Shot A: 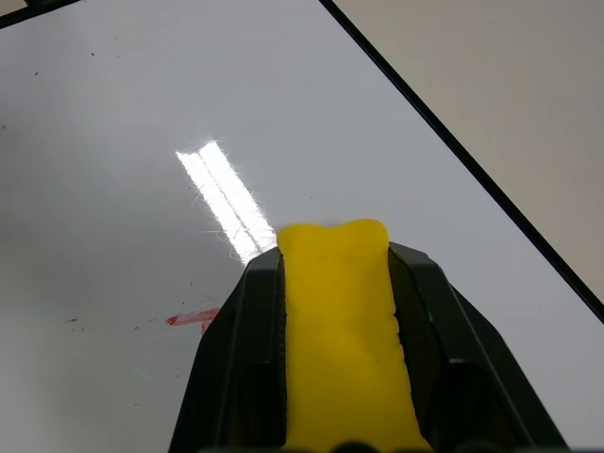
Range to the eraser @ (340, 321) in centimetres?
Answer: 8.2 cm.
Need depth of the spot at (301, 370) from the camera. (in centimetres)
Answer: 7.6 cm.
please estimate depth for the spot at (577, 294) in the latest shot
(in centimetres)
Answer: 10.7 cm.
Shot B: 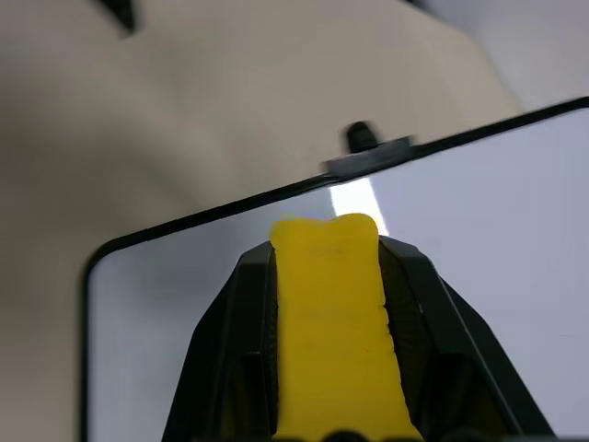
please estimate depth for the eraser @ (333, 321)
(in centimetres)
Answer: 8.1 cm.
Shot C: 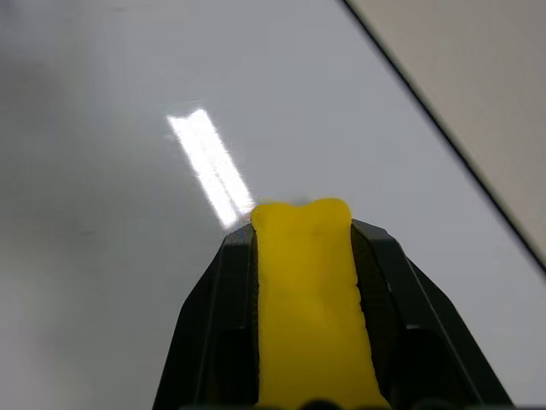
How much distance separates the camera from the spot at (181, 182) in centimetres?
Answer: 11.4 cm.
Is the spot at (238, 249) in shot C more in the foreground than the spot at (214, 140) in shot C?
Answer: Yes.
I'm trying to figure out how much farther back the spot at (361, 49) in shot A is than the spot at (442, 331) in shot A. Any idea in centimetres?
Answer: 7.5 cm.
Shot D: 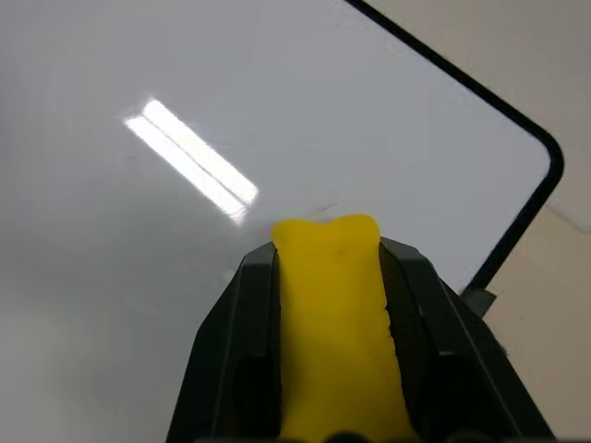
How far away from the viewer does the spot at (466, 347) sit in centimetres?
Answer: 6.2 cm.
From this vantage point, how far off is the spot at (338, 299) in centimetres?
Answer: 8.7 cm.
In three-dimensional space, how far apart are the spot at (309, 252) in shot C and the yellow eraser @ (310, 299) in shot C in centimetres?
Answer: 1.3 cm.
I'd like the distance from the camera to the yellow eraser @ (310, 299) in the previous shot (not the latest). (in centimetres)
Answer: 8.2 cm.
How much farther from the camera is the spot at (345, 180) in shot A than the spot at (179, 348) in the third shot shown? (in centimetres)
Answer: 6.1 cm.
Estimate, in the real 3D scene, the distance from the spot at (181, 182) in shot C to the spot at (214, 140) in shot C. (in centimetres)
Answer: 2.0 cm.
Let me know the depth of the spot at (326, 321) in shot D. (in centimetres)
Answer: 8.4 cm.
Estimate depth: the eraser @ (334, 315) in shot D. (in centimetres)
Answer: 8.5 cm.
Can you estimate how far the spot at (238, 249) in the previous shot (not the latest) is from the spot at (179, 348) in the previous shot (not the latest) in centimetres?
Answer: 2.6 cm.
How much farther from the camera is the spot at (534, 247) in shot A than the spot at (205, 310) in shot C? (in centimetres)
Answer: 4.7 cm.
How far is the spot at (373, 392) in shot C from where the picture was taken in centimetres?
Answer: 7.0 cm.
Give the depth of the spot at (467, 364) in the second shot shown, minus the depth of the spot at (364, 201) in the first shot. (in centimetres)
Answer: -5.7 cm.
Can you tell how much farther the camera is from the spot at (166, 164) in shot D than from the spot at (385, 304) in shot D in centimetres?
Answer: 3.2 cm.
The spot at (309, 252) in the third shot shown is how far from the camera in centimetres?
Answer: 9.0 cm.
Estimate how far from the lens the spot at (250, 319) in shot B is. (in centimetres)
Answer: 6.8 cm.
